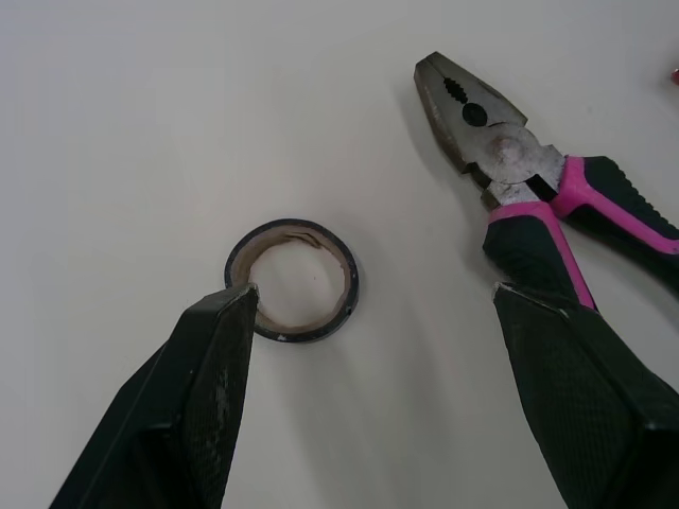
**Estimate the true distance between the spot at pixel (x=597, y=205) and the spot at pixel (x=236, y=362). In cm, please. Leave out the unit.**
11

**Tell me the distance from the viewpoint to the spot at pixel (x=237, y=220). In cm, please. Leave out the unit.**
15

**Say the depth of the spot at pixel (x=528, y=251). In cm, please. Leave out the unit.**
13

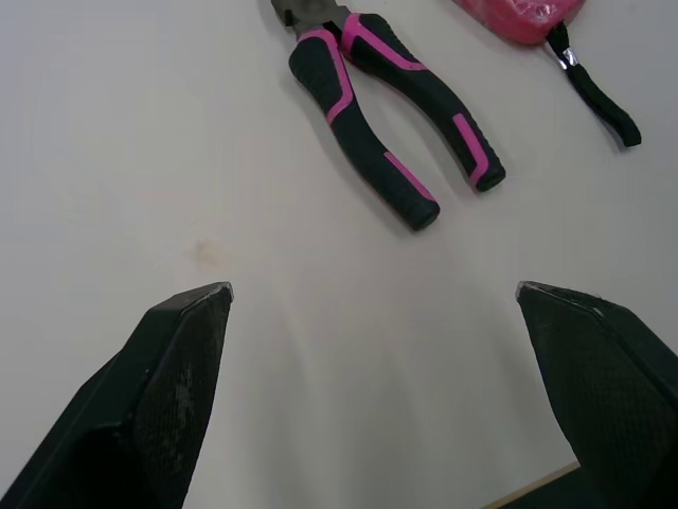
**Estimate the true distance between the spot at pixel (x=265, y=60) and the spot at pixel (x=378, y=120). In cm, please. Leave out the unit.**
6

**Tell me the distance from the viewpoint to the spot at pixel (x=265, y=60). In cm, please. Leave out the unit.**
19

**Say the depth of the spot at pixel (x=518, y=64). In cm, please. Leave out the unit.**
20

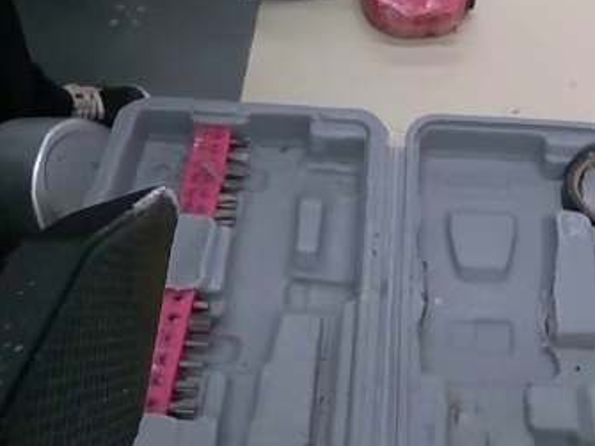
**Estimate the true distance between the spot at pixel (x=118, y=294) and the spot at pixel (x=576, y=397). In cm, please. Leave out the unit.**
21

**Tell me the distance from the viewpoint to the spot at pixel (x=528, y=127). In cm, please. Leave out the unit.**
29

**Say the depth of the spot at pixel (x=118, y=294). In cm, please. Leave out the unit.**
8

